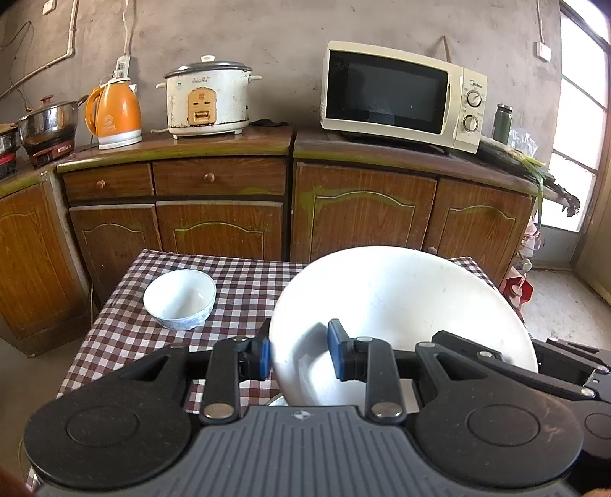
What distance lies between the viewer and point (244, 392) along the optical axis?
1.212ft

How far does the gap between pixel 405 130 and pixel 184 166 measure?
587 mm

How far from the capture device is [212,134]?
0.749 meters

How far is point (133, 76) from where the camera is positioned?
878 millimetres

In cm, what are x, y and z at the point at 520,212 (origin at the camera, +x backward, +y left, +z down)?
(-68.4, -67.5, -14.8)

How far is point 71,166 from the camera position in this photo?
62.0 centimetres

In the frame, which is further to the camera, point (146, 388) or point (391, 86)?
point (391, 86)

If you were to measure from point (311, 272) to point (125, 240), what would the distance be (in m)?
0.829

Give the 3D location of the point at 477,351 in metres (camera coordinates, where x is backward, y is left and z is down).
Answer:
(-0.124, -0.091, 0.048)

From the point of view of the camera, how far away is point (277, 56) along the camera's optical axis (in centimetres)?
88.6

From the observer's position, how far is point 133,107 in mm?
700

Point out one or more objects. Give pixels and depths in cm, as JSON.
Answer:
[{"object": "rice cooker", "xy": [208, 101], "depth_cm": 66.3}, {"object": "large white bowl", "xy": [401, 306], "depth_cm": 17.9}, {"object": "checkered table", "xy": [244, 283], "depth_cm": 57.8}, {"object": "microwave", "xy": [401, 96], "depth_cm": 61.6}, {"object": "orange kettle", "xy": [115, 113], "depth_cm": 66.0}, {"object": "small white-and-blue bowl", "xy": [180, 298], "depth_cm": 48.5}]

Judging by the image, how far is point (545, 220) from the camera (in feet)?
4.518

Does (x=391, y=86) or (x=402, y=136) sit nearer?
(x=391, y=86)

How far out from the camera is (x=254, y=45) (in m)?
0.859

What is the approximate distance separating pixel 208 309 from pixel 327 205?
408mm

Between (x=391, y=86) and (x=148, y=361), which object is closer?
(x=148, y=361)

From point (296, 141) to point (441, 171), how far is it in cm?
37.5
